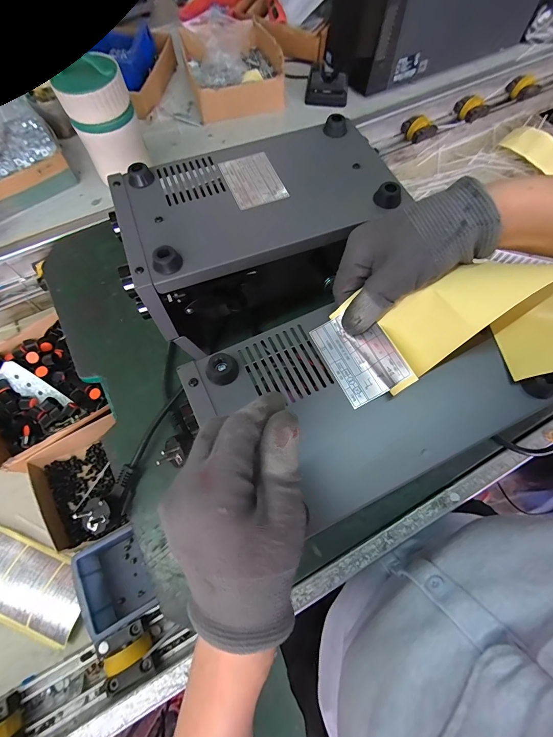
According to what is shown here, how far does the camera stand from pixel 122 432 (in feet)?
1.35

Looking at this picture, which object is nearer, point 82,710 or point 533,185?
point 533,185

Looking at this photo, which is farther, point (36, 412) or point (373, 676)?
point (36, 412)

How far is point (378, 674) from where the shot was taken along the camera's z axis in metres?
0.21

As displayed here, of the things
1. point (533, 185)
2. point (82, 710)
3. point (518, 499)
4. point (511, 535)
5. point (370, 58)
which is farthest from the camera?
point (518, 499)

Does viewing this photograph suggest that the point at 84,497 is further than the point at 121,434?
Yes

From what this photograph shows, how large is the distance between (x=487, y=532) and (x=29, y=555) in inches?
20.96

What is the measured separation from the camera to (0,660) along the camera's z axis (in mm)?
407

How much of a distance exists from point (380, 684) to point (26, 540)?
46.1 centimetres

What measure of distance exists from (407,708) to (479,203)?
30.3cm

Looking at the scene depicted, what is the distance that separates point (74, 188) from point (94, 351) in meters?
0.34

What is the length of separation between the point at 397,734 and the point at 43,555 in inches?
17.89

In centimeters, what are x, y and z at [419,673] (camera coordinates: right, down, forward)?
(8.8, 18.7, 20.3)

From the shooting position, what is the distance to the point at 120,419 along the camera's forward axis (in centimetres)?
41.9

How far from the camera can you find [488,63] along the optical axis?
29.58 inches

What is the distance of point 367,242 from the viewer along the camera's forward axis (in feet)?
0.79

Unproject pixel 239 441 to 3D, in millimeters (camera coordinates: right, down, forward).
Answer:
(-19, 38, 173)

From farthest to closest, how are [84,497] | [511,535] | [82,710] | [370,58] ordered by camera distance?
[370,58] > [84,497] > [82,710] > [511,535]

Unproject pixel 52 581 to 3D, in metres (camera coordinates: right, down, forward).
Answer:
(-0.277, 0.264, 0.408)

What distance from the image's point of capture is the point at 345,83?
0.67 m

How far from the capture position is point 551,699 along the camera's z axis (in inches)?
5.74

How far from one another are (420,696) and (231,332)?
391 millimetres

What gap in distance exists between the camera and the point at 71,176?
578mm
